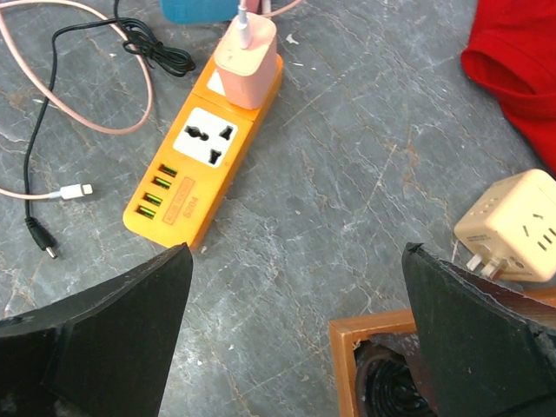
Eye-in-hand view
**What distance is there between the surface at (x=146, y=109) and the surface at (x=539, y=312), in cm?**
It comes to 28.5 cm.

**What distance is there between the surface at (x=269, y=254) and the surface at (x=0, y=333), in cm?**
It comes to 22.0 cm.

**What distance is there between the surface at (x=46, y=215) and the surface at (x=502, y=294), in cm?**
It comes to 29.2 cm.

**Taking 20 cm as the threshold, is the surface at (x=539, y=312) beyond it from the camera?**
No

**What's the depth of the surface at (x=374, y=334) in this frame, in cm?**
Somewhere near 21.9 cm.

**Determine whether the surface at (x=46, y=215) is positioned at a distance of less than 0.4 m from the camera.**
Yes

